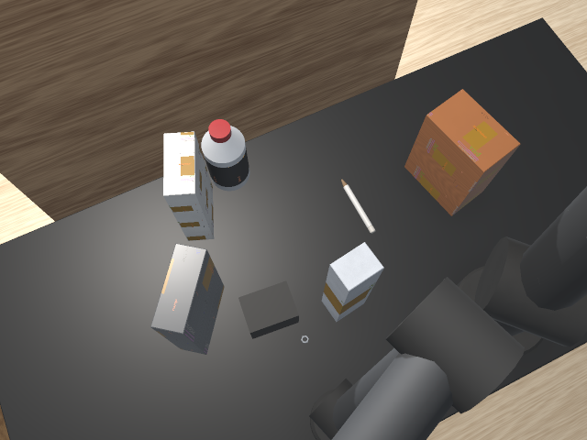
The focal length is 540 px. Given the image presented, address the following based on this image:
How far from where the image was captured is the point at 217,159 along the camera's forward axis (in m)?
0.76

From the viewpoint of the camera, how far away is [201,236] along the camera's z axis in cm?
80.8

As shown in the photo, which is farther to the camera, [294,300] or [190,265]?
[294,300]

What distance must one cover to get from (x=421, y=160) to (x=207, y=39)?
57.4cm

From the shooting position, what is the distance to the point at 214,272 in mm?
699

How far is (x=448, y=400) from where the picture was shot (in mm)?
335

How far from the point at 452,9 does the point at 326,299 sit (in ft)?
4.58

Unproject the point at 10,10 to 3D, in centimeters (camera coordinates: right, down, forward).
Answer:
(-45.5, -33.7, 87.4)

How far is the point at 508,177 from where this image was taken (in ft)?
2.82

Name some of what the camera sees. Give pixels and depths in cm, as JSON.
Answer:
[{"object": "block", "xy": [269, 310], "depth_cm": 73.1}]

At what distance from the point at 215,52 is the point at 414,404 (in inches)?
39.69

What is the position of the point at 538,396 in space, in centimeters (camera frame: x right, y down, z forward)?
(60.8, 43.8, 134.5)

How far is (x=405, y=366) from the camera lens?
34.1 centimetres

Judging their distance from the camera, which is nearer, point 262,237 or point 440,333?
point 440,333

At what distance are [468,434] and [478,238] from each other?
708 millimetres

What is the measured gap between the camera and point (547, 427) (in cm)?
131.9

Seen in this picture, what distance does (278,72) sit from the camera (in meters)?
1.36

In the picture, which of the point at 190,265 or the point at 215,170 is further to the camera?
the point at 215,170
